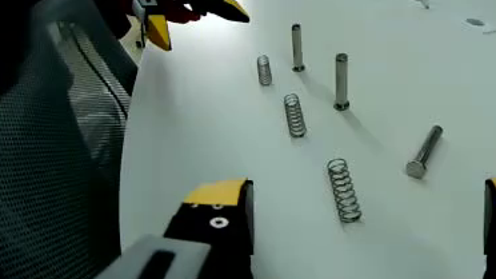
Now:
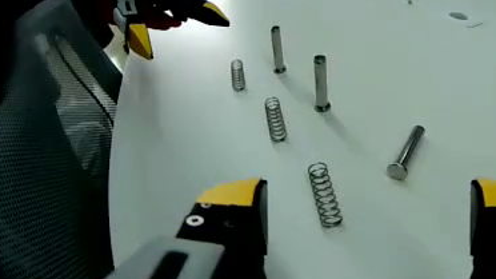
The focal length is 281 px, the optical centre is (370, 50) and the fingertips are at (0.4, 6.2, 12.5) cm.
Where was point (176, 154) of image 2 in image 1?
[191, 146]
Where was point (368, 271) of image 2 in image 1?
[384, 268]
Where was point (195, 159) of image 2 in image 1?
[210, 152]
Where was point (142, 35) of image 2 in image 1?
[161, 26]
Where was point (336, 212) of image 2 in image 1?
[355, 208]
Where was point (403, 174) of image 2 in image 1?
[422, 172]
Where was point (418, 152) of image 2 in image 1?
[436, 152]
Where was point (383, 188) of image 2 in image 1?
[401, 186]
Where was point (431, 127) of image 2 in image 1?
[449, 127]
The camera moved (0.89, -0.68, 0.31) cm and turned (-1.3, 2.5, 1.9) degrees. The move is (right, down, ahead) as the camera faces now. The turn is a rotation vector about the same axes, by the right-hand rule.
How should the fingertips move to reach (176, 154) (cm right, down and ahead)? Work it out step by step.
In image 1: (191, 146)
Lens distortion: too large to triangulate
Depth by eye: about 20.2 cm
Right of the camera: about -17.9 cm
Down from the camera: about 9.6 cm
Offset = (right, down, depth) - fingertips = (-17.9, 9.6, 20.2) - (0.4, 6.2, 12.5) = (-18.3, 3.4, 7.7) cm
Between the fingers? no
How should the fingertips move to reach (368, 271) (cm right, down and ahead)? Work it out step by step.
In image 1: (384, 268)
Lens distortion: too large to triangulate
Depth by eye: about 13.7 cm
Right of the camera: about -0.1 cm
Down from the camera: about 13.9 cm
Offset = (right, down, depth) - fingertips = (-0.1, 13.9, 13.7) - (0.4, 6.2, 12.5) = (-0.5, 7.7, 1.2) cm
Between the fingers? no
